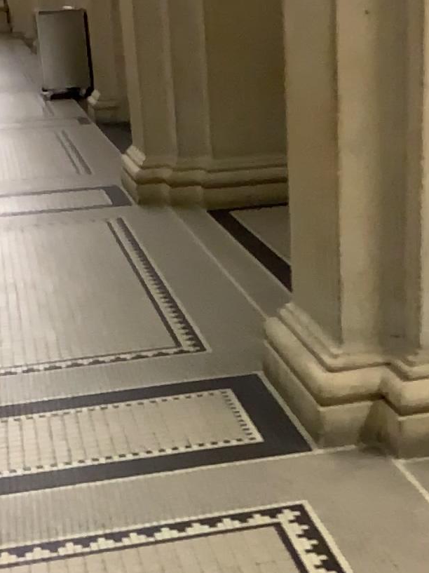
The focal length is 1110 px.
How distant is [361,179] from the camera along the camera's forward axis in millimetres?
3067

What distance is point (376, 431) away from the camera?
10.3 feet

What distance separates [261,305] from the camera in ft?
14.9

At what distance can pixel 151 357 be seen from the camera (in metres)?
4.06

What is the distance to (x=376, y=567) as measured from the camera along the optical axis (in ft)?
8.21

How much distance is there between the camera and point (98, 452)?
10.8ft

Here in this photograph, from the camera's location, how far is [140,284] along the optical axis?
193 inches
